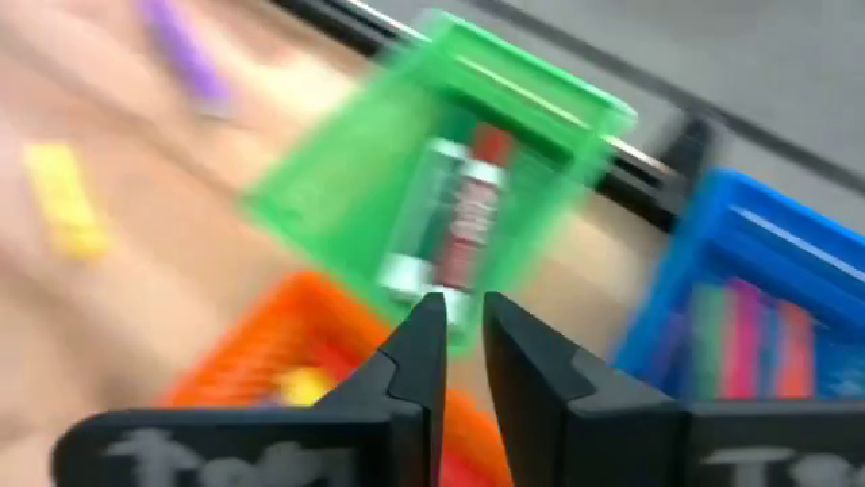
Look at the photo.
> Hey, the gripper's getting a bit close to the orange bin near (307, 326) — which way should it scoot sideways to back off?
right
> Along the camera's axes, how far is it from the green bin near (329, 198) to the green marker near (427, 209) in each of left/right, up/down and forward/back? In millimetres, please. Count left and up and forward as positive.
(-50, -5, 13)
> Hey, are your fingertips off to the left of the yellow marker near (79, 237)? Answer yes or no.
no
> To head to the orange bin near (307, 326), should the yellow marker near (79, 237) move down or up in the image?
down
